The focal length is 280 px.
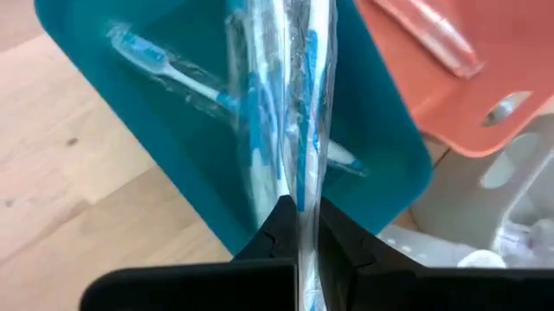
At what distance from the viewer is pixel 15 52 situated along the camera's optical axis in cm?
15.0

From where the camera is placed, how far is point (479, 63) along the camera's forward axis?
0.776ft

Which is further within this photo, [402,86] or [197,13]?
[402,86]

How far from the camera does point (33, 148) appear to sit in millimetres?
157

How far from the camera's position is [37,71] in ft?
0.508

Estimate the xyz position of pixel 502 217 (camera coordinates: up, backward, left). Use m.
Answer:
(-0.037, -0.175, -0.141)

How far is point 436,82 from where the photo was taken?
9.50 inches

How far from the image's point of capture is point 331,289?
76 mm

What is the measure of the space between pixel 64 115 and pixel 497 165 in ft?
0.965

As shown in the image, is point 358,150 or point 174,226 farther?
point 358,150

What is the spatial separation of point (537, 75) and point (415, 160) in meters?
0.119

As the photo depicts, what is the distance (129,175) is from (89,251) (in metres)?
0.052

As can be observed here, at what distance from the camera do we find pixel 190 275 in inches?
1.40

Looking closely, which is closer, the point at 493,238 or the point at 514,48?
the point at 493,238

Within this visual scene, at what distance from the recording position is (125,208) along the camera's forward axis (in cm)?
17.6

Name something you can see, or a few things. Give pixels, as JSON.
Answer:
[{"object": "clear-wrapped blue-and-white toothbrush", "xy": [306, 95]}]

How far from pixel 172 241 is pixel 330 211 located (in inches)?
5.38

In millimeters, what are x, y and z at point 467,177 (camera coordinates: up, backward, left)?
(-15, -222, -150)
